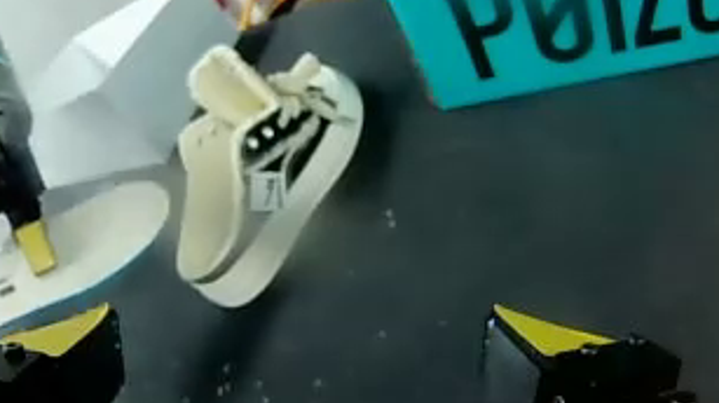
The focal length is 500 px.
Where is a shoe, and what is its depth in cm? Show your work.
Location: (272, 141)
Edges: (240, 306), (280, 75)
Size in pixels = √((280 − 240)² + (306 − 75)²) = 234 px
Physical size ≈ 20.6 cm
Depth = focal length × physical size ÷ size in pixels = 500 × 20.6 ÷ 234 = 44.0 cm
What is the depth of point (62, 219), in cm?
38.8
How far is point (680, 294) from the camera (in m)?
0.222
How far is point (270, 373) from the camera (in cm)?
34.1
